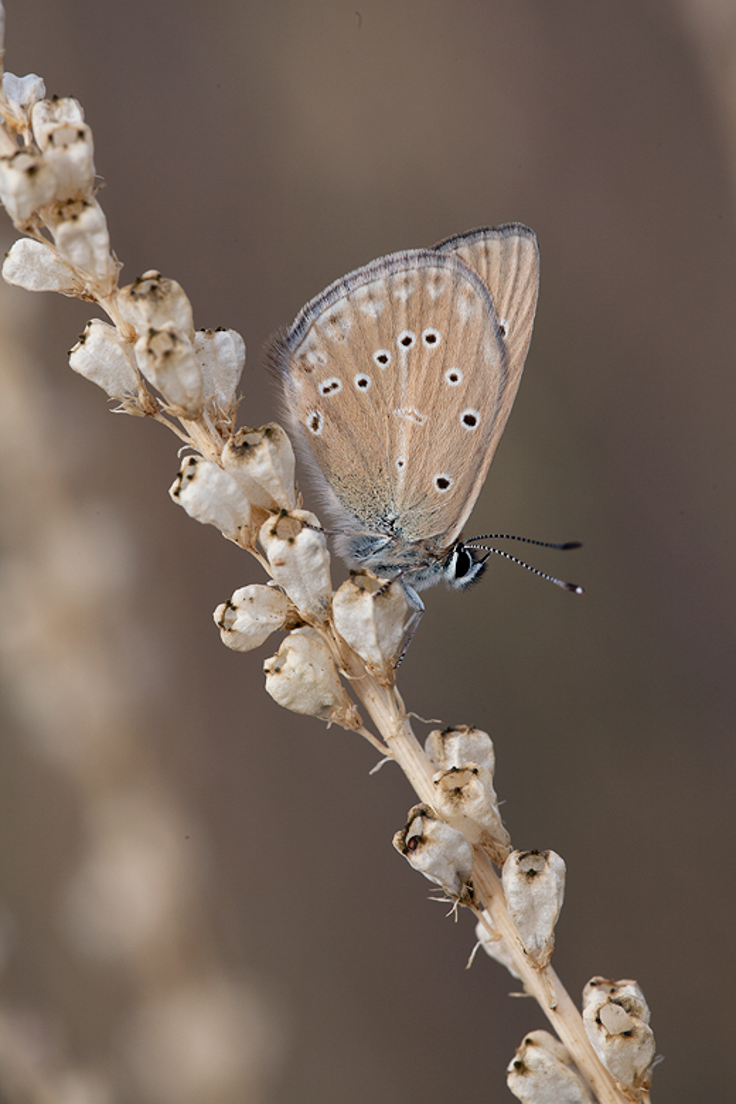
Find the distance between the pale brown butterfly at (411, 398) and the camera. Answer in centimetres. The pale brown butterfly at (411, 398) sits about 4.7 centimetres away.
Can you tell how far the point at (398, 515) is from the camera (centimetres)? 4.9 centimetres, roughly.
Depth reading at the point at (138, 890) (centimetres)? Roughly 5.6 centimetres.
